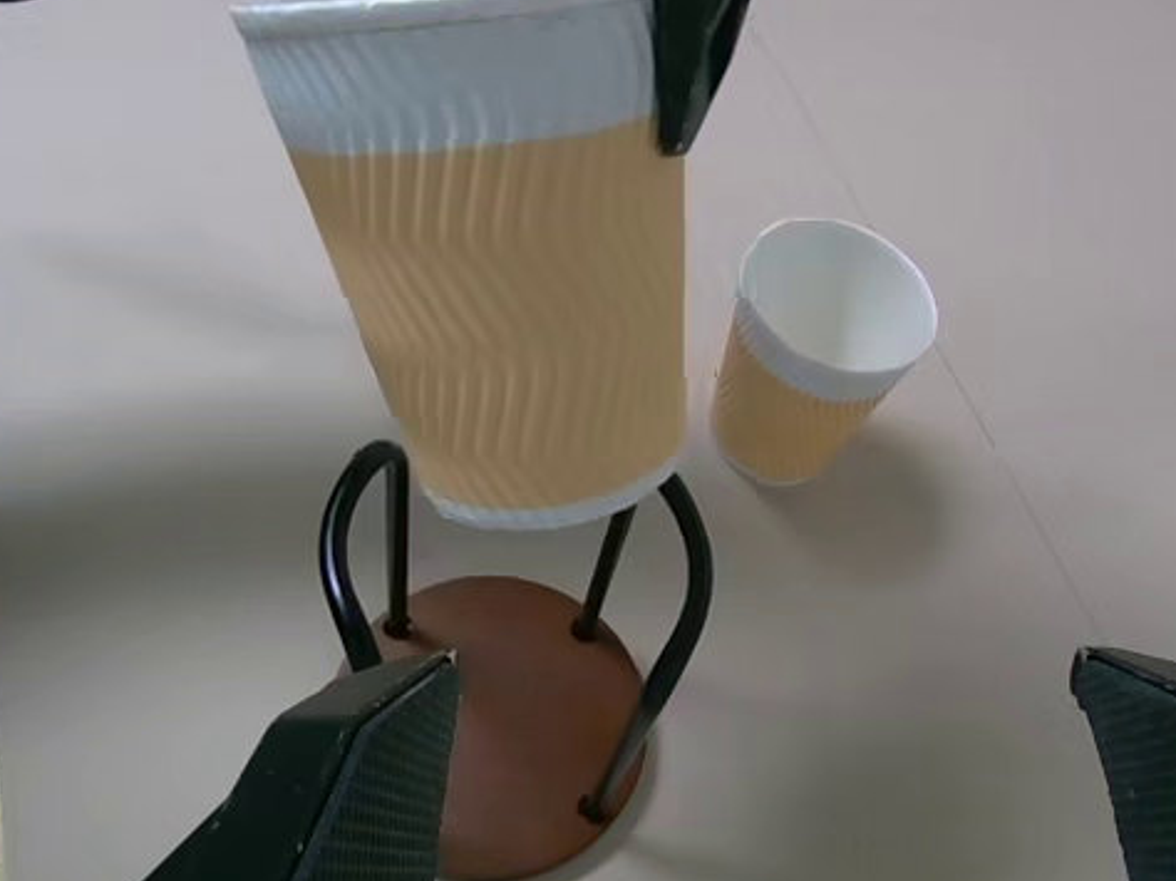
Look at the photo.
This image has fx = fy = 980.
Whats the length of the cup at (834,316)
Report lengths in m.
0.097 m
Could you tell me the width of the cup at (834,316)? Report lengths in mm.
64 mm
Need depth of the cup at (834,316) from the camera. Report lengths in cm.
36.6 cm
